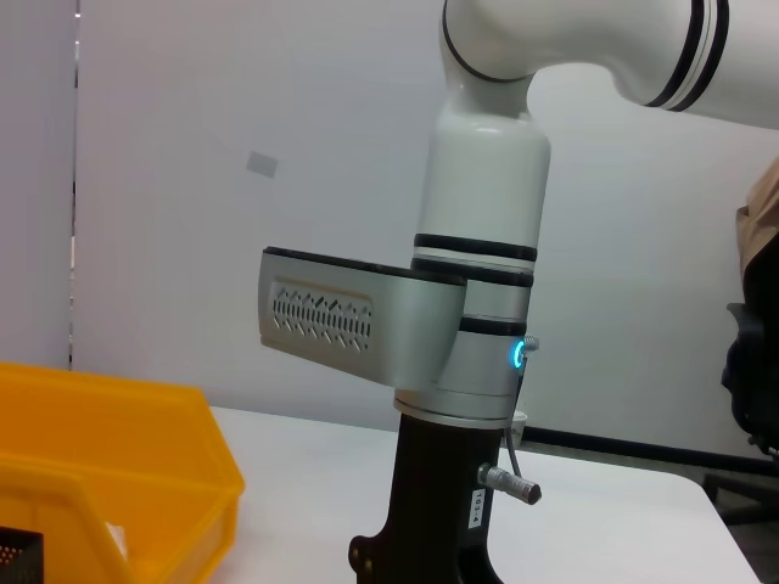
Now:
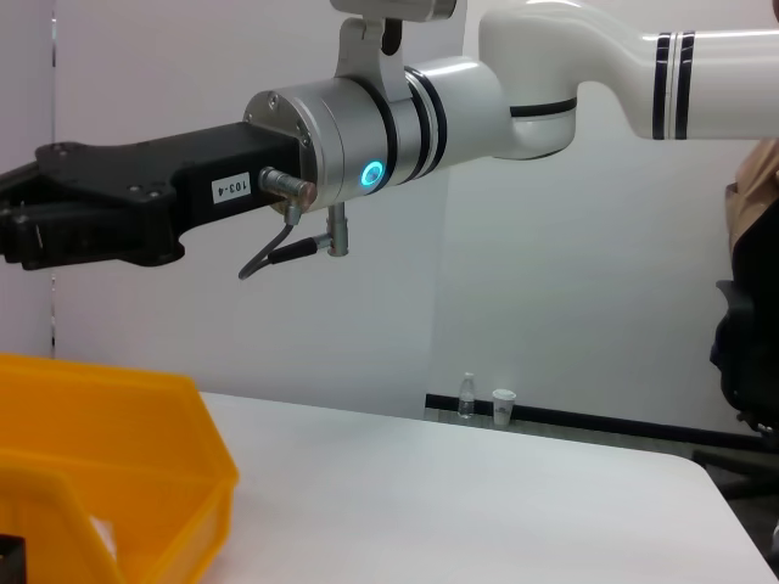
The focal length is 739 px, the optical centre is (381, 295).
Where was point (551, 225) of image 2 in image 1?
[563, 247]
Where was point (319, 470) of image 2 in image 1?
[324, 482]
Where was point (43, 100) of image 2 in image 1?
[65, 125]
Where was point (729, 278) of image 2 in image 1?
[740, 300]
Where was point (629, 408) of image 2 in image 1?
[641, 430]
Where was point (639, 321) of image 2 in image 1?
[651, 343]
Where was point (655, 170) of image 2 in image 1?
[666, 193]
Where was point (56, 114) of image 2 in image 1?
[78, 139]
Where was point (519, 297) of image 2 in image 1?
[530, 318]
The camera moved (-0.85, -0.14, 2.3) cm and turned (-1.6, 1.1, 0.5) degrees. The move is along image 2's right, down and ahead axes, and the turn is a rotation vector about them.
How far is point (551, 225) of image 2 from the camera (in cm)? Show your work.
Match in image 1: (563, 247)
Lens distortion: small
With the camera's turn undone = (563, 247) rotated by (1.6, -1.1, -0.5) degrees = (548, 225)
Shift in x = 548 - 551 = -3 px, too small to triangulate
Estimated depth: about 261.3 cm
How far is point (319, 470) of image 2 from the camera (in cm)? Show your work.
Match in image 1: (324, 482)
Lens distortion: small
With the camera's turn undone = (324, 482) rotated by (1.6, -1.1, -0.5) degrees = (312, 461)
Shift in y = 461 - 470 = -9 px, too small to triangulate
Estimated depth: about 61.1 cm
